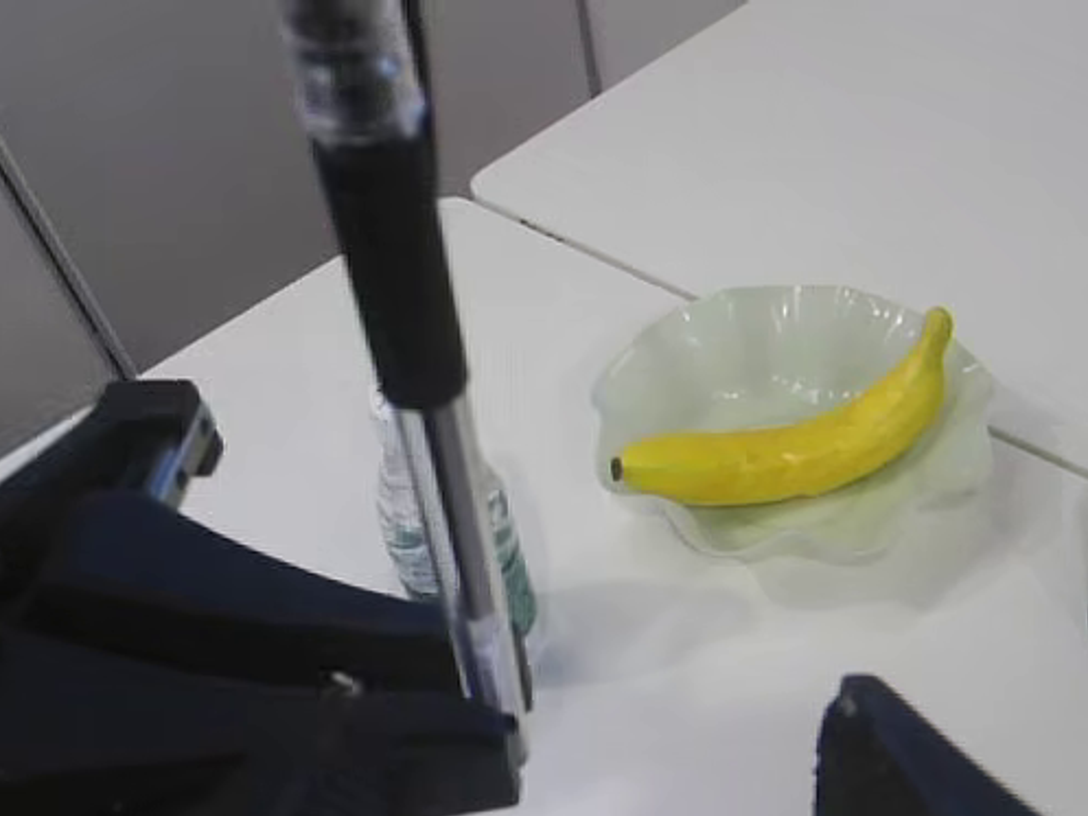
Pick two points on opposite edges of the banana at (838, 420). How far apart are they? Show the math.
True size: about 16.8 cm
Edge pixels: (663, 498), (943, 374)
Size in pixels = sqrt((943 - 663)^2 + (498 - 374)^2) = 306 px
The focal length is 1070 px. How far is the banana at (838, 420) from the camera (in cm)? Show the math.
Distance from the camera = focal length * true size / size in pixels = 1070 * 16.8 / 306 = 58.7 cm
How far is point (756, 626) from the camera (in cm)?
55.9
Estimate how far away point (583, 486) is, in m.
0.65
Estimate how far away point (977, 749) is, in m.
0.49
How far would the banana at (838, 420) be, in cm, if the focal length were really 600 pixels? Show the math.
Distance from the camera = focal length * true size / size in pixels = 600 * 16.8 / 306 = 32.9 cm
